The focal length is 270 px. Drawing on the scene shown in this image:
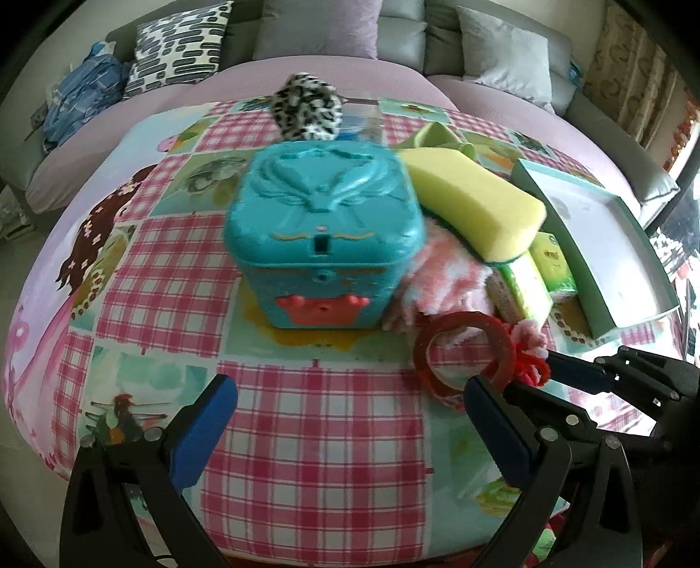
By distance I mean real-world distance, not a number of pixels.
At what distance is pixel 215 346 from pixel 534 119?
2.911 feet

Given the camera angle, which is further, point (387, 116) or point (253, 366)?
point (387, 116)

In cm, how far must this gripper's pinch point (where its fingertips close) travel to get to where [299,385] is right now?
3.5

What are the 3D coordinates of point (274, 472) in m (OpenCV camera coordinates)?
(-0.039, 0.090, 0.117)

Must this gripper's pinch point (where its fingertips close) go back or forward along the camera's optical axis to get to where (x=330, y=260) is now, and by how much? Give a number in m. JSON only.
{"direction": "back", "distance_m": 0.037}

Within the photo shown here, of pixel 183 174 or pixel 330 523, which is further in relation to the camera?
pixel 183 174

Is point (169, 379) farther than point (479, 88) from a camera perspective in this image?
No

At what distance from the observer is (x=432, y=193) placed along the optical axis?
0.443ft

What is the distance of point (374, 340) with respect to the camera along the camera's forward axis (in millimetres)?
163

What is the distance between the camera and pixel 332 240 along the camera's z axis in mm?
90

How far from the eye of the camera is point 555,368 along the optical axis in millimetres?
130

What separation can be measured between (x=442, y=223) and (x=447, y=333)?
6.1 centimetres

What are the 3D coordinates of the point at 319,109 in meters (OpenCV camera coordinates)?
(-0.016, -0.106, 0.120)

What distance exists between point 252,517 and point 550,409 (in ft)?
0.538

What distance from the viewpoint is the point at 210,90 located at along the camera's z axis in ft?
1.390

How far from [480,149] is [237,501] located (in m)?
0.457

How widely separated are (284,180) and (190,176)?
21.7 cm

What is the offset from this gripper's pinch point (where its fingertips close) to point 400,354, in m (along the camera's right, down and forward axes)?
(0.032, -0.002, 0.029)

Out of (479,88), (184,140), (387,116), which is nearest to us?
(184,140)

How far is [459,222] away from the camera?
12.9 centimetres

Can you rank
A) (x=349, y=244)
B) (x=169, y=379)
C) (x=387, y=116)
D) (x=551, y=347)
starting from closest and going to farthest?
(x=349, y=244) → (x=169, y=379) → (x=551, y=347) → (x=387, y=116)

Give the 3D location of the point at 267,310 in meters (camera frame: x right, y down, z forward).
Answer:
(-0.043, 0.005, 0.138)

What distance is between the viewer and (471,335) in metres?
0.161

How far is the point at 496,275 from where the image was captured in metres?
0.152

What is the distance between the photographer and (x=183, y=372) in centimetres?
14.3

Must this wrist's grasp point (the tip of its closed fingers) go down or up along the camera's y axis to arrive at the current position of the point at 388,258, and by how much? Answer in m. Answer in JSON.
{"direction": "up", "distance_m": 0.050}

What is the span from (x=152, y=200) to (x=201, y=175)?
0.061m
